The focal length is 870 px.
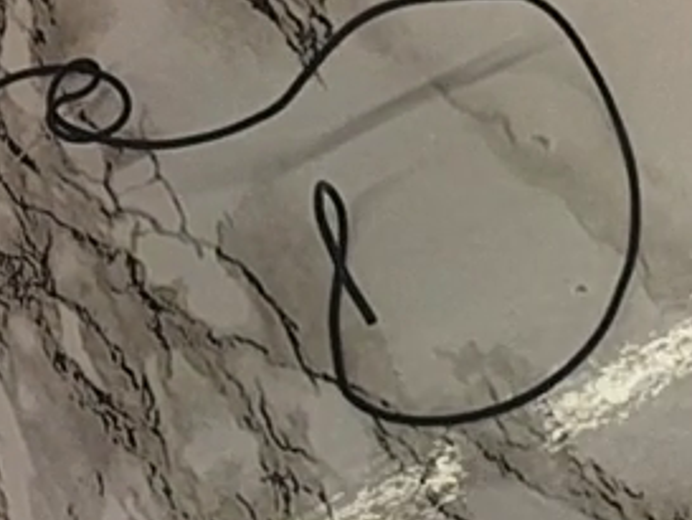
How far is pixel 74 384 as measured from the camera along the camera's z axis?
195mm

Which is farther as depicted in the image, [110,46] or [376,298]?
[110,46]

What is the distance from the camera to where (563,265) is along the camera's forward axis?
182mm

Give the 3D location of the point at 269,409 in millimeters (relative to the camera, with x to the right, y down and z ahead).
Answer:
(-17, 32, 186)

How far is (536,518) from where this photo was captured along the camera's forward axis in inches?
6.75

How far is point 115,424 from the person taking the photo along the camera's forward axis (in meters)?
0.191

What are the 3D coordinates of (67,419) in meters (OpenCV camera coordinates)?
(-0.065, 0.036, 0.194)

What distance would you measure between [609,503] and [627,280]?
4.7cm

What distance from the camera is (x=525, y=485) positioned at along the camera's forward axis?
0.173m

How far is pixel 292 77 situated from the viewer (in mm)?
202

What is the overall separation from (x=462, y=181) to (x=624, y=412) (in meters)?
0.061

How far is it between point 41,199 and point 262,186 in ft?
0.187

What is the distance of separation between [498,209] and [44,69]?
0.121 meters

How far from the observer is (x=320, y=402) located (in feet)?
0.606

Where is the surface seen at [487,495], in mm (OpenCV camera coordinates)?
(29, 49, 174)

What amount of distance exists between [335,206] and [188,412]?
56 mm

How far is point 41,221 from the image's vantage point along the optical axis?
20.6cm

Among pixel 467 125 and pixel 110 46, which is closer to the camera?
pixel 467 125

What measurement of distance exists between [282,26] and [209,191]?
0.143 ft

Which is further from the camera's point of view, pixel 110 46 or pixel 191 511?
pixel 110 46

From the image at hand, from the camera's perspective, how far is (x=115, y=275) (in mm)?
199
